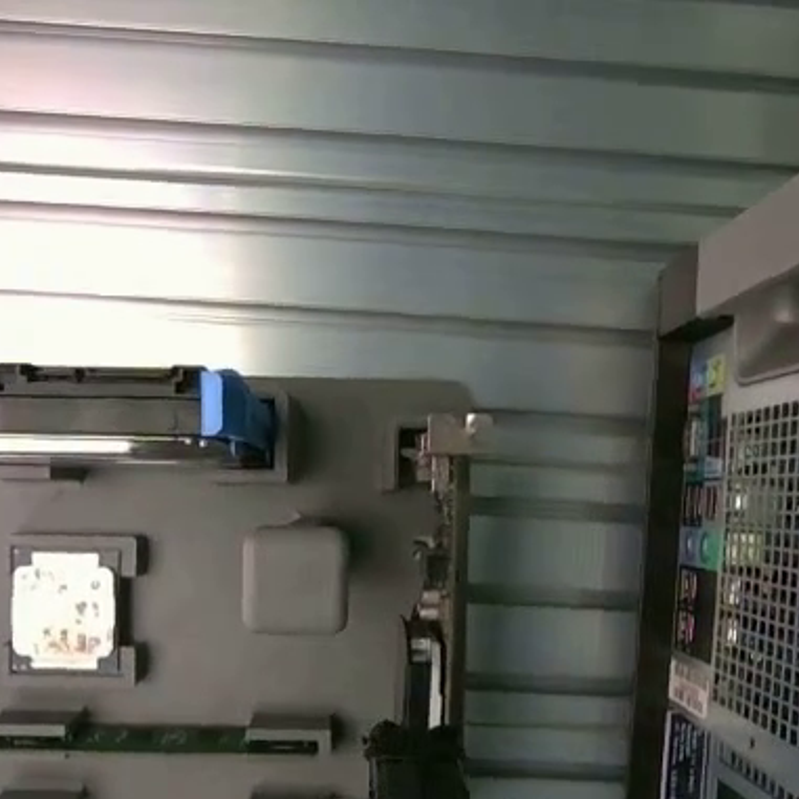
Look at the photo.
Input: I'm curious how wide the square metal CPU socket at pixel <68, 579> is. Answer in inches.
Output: 1.9 inches.
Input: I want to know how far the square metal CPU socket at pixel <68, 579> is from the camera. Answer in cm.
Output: 34.9 centimetres.
